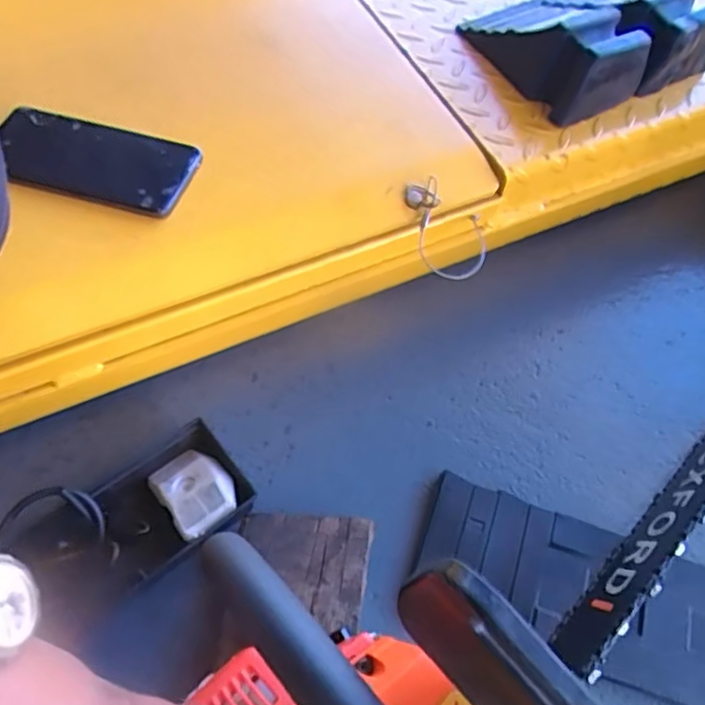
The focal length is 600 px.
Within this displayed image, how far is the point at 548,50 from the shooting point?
542mm

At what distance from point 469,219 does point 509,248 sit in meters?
0.20

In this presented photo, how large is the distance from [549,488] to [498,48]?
16.70 inches

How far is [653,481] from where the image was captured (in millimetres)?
574

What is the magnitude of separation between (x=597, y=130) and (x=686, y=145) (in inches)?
4.73

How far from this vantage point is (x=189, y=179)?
49.7cm

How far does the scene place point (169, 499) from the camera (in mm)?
525

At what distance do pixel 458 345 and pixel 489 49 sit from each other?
29.5 cm

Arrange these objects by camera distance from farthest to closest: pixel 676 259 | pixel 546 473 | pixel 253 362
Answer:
pixel 676 259
pixel 253 362
pixel 546 473

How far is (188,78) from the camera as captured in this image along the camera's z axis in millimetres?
677

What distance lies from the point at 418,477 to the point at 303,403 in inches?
5.28

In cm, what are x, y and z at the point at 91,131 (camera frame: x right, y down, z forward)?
(-21.5, -18.3, 50.7)

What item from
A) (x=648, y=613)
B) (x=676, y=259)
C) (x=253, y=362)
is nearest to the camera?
(x=648, y=613)

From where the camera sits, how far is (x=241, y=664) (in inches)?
13.76

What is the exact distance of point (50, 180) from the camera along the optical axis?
1.573 ft

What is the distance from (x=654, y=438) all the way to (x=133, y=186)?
53.3cm

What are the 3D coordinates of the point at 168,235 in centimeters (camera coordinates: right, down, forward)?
(-14.3, -9.1, 47.8)

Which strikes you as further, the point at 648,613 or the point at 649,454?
the point at 649,454

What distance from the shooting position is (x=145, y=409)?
0.59m

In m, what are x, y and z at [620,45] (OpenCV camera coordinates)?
(0.223, -0.255, 0.492)

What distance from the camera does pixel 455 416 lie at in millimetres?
595

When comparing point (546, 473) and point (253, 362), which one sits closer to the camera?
point (546, 473)
